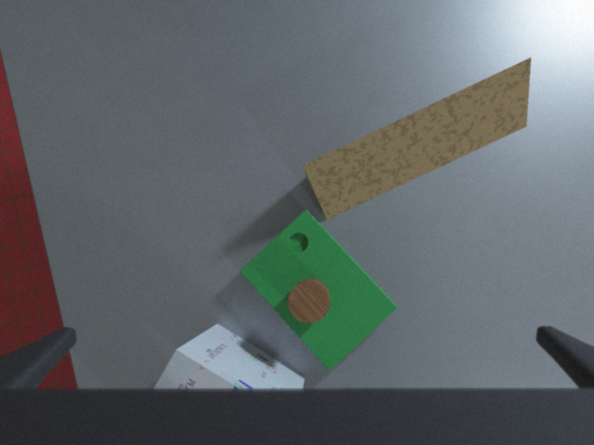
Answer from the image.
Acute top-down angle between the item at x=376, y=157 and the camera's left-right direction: 25 degrees
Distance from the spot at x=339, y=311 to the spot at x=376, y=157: 10.4 cm
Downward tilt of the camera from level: 85 degrees
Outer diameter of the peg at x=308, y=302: 2.6 cm
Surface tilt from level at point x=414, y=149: 53 degrees
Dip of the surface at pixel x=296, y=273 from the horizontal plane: 0 degrees
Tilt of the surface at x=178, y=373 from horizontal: 0 degrees
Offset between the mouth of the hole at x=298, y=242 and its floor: 0.3 cm
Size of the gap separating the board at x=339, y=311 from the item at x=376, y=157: 0.6 cm
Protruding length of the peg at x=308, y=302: 2.8 cm
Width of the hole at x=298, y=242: 1.3 cm
